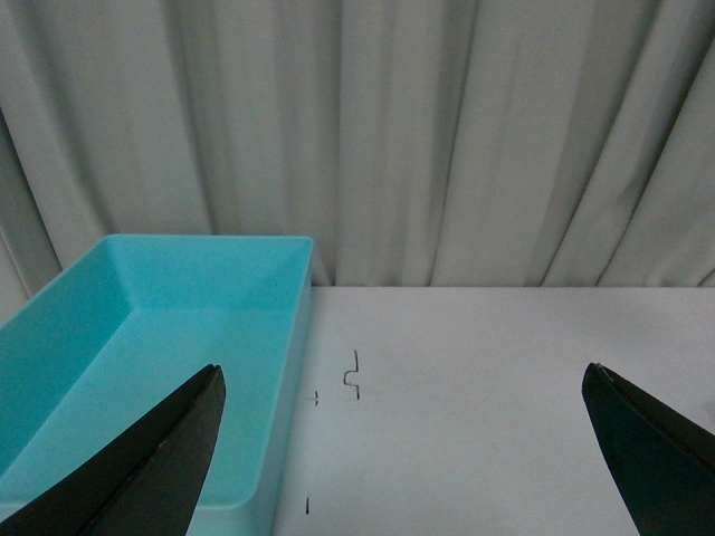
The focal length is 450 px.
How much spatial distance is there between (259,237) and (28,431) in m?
0.276

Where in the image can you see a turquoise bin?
(287, 380)

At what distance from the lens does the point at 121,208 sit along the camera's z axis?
1.748ft

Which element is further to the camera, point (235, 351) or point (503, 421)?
point (235, 351)

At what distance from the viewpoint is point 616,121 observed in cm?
47.3

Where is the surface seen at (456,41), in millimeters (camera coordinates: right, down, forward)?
(99, -233, 443)

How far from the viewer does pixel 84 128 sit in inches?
18.81

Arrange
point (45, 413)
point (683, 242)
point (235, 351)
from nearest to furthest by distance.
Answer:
point (45, 413) < point (235, 351) < point (683, 242)

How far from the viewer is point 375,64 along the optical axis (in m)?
0.433

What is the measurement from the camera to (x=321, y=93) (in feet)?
1.497

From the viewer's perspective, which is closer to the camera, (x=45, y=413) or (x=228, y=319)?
(x=45, y=413)

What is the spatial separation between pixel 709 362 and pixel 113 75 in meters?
0.702

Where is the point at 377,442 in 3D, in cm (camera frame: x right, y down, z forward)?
(1.8, 14.8, 39.2)

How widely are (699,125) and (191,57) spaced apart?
0.532 metres

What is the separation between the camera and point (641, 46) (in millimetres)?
444

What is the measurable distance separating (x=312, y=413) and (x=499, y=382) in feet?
0.640

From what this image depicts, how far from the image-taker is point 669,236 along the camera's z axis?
558 mm

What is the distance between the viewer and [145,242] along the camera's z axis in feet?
1.644
